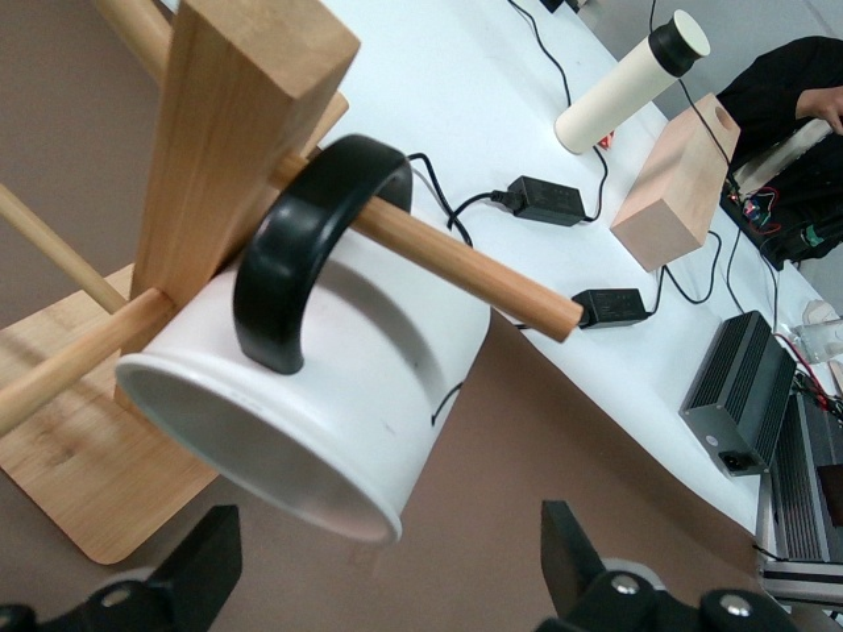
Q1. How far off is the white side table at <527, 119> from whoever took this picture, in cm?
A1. ~75.2cm

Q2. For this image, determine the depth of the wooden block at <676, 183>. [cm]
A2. ~73.9cm

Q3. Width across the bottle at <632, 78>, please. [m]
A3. ~0.065m

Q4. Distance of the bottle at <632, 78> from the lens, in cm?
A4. ~68.0cm

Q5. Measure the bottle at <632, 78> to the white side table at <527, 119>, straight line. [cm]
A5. ~14.9cm

